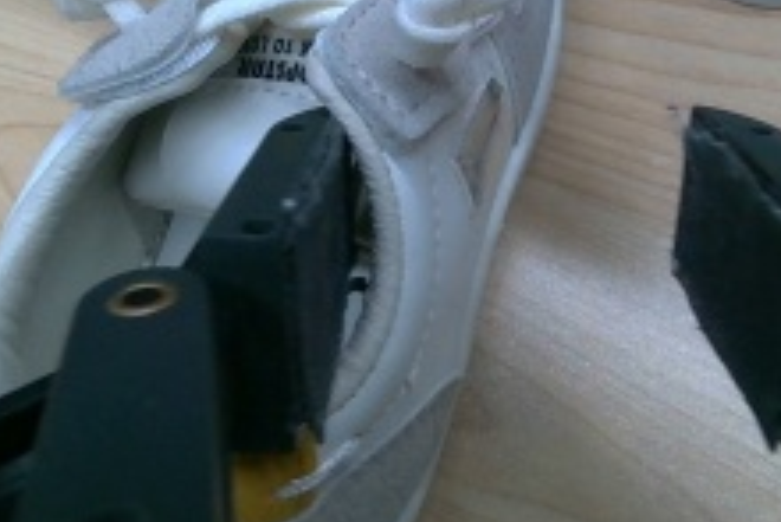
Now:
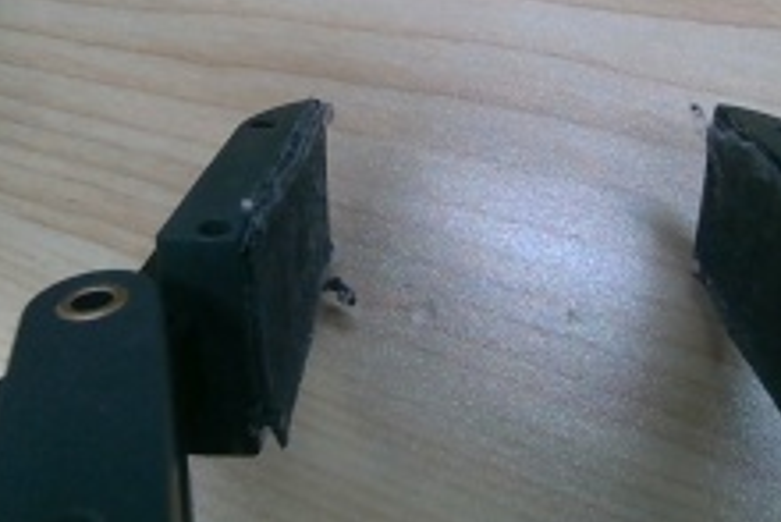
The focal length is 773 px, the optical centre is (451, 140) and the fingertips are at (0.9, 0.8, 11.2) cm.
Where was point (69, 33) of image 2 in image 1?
[651, 95]
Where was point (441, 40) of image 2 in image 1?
out of view
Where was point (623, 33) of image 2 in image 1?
out of view
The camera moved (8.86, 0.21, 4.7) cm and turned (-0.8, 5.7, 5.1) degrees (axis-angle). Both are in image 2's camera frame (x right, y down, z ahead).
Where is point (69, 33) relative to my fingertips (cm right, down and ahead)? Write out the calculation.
In image 1: (651, 95)
Lens distortion: small
Corrected for the turn = (651, 95) rotated by (0.8, -5.7, -5.1) degrees = (566, 71)
Parallax in x = 566 - 69 = 497 px
Pixels from centre = 566 - 451 = 115 px
Depth = (focal length · move right - pixels from centre · move ahead) / parallax = (773 · 8.86 - 115 · 4.7) / 497 = (6848.78 - 540.5) / 497 = 6308.28 / 497 = 12.7 cm
Right of the camera = (x - centre x) · depth / focal length = (69 - 451) · 12.7 / 773 = -6.3 cm
Down from the camera = (y - centre y) · depth / focal length = (33 - 140) · 12.7 / 773 = -1.8 cm
Offset = (right, down, depth) - fingertips = (-6.3, -1.8, 12.7) - (0.9, 0.8, 11.2) = (-7.2, -2.6, 1.5) cm
Would closing now pinch that exact spot? no
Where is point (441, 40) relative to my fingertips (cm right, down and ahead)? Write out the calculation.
In image 1: out of view, so can't triangulate
Estimated depth ≈ 12.5 cm
Right of the camera = (x - centre x) · depth / focal length = (441 - 451) · 12.5 / 773 = -0.2 cm
Down from the camera = (y - centre y) · depth / focal length = (40 - 140) · 12.5 / 773 = -1.6 cm
Offset = (right, down, depth) - fingertips = (-0.2, -1.6, 12.5) - (0.9, 0.8, 11.2) = (-1.1, -2.4, 1.3) cm
Would closing now pinch that exact spot? no
